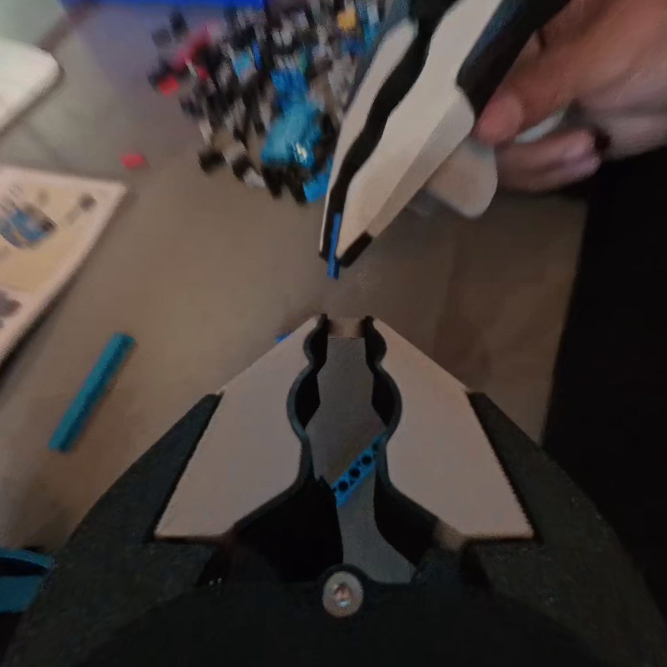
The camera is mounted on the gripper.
(1) Identify the one closer to the camera: the open instruction booklet at pixel (2, 247) or the blue perforated plastic beam at pixel (358, 472).
a) the open instruction booklet b) the blue perforated plastic beam
Solution: b)
(2) What depth would a depth sensor at the camera report for the long teal beam at pixel (93, 391)?
a) 3.9 centimetres b) 21.6 centimetres c) 6.9 centimetres d) 12.2 centimetres
Solution: b)
(3) Estimate the camera's range to the grey-brown table at pixel (203, 295).
a) 47.1 centimetres b) 23.8 centimetres
Solution: b)
(4) What distance is the spot at (249, 27) from the camera at?
a) 10.2 centimetres b) 61.5 centimetres c) 18.6 centimetres d) 33.8 centimetres
Solution: d)
(5) Measure how much further back the spot at (665, 297) is relative to the spot at (634, 445).
a) 2.4 centimetres b) 4.4 centimetres
Solution: a)
